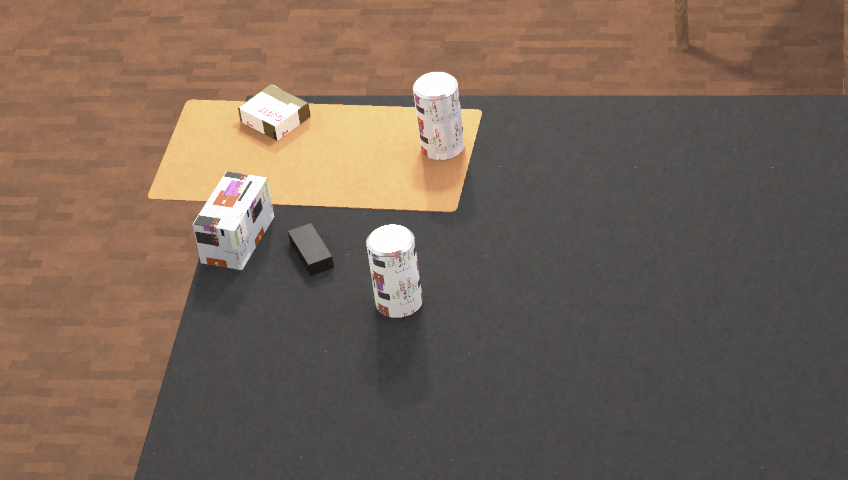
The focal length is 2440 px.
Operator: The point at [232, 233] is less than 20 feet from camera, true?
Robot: yes
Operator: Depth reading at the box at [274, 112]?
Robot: ~12.2 feet
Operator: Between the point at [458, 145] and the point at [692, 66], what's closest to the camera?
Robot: the point at [458, 145]
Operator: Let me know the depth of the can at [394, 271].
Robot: ~10.9 feet
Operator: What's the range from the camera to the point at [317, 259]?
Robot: ~11.4 feet
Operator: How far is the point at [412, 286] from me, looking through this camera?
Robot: ~11.0 feet
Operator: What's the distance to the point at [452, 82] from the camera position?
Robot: ~11.7 feet
